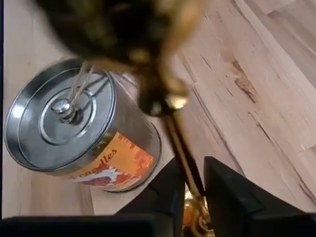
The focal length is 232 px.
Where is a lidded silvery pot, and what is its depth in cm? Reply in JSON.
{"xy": [69, 132], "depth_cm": 14.4}
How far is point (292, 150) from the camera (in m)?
0.188
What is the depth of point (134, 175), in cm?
18.2
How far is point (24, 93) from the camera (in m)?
0.154
